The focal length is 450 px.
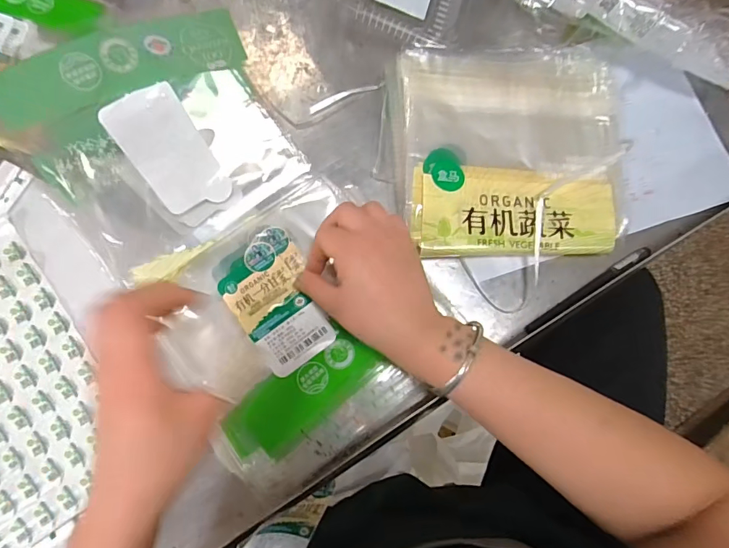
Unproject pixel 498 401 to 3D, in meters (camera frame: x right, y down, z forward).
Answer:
(0.094, 0.089, 0.313)

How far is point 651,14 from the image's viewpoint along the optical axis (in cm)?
41.6

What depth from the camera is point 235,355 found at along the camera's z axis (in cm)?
37.4

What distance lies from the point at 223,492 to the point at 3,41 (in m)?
0.489

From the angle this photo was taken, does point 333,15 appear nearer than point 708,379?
Yes

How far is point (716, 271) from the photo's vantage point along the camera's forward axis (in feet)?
4.022

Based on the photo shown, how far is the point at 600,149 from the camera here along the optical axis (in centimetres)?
42.5

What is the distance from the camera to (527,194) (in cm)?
42.2

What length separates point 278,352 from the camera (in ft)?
1.233

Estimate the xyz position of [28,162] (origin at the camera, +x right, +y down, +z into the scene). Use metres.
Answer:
(-0.315, -0.104, 0.427)

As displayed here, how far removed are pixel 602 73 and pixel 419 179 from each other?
0.223 metres

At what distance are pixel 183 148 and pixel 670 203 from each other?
1.496 feet

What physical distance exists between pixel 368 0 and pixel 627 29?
257mm

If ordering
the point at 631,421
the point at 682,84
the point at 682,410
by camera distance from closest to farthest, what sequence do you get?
the point at 631,421
the point at 682,84
the point at 682,410

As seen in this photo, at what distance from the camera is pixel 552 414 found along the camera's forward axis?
0.299 meters

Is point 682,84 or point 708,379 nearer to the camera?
point 682,84

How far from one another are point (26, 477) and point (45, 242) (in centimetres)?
20.0

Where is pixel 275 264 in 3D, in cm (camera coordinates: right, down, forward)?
(-7.8, -0.8, 39.4)

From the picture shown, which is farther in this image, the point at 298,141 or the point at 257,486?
the point at 298,141

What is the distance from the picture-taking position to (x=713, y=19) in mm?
396

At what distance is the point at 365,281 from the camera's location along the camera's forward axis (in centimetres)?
33.1

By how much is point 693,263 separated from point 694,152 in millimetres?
979

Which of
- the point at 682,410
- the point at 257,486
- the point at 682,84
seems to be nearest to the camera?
the point at 257,486
